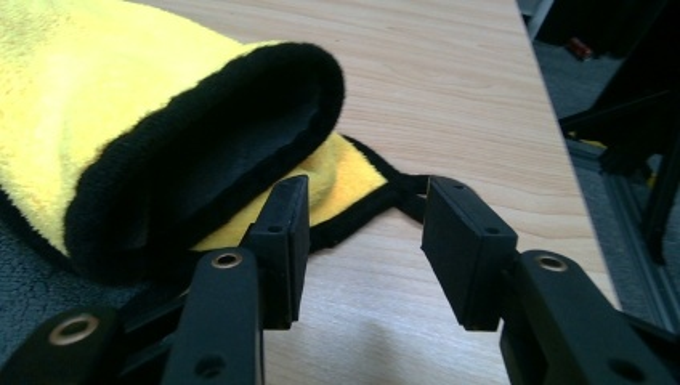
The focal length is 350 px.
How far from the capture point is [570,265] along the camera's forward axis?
6.7cm

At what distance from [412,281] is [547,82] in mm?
1748

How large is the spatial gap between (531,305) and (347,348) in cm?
7.5

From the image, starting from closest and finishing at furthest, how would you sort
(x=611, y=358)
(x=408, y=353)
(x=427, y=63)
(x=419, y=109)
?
(x=611, y=358) → (x=408, y=353) → (x=419, y=109) → (x=427, y=63)

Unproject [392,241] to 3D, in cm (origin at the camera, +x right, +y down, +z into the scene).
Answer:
(2.3, 2.1, 15.0)

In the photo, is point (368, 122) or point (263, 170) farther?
point (368, 122)

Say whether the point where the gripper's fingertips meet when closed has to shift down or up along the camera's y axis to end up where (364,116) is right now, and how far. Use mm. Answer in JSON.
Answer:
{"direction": "up", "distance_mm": 51}

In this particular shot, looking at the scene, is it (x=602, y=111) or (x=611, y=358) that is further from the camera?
(x=602, y=111)

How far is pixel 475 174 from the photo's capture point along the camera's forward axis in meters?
0.182

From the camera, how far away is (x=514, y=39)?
0.969ft

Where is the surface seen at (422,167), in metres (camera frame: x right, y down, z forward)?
(0.043, -0.013, 0.182)

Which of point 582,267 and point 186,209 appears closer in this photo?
point 186,209

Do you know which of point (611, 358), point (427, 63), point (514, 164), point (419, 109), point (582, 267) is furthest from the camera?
point (427, 63)

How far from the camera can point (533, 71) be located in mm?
260

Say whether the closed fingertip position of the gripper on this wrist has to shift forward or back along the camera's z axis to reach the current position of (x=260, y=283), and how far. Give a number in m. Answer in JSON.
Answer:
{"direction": "back", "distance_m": 0.045}

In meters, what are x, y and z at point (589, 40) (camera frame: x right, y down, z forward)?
(1.259, -0.762, 1.742)

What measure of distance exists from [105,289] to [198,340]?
97 mm

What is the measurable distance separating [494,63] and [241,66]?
0.754 feet

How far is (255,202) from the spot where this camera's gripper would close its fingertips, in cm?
5.0

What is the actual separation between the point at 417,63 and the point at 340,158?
0.127m

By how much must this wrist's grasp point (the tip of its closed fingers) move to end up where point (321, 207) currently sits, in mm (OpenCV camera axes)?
(-17, 0, 42)

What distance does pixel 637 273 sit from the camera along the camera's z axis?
0.945 meters

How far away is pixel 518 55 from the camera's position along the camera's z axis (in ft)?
0.902

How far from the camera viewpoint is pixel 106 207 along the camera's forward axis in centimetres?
8.3

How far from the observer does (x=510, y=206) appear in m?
0.169

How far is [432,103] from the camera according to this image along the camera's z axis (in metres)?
0.221

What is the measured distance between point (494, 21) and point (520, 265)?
12.56 inches
